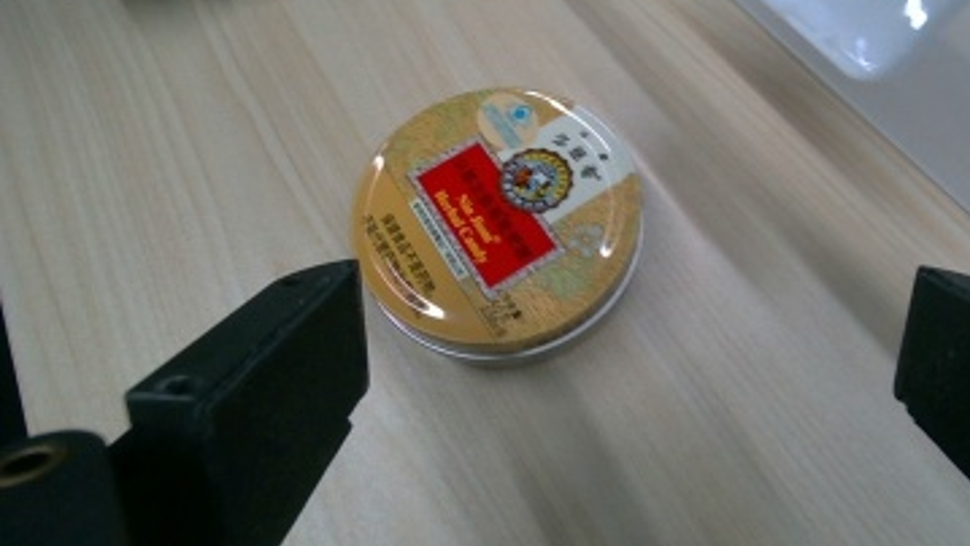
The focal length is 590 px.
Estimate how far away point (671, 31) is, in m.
0.193
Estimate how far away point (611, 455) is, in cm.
13.7
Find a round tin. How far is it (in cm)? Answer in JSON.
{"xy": [495, 225], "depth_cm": 14.0}
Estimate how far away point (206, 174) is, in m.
0.178
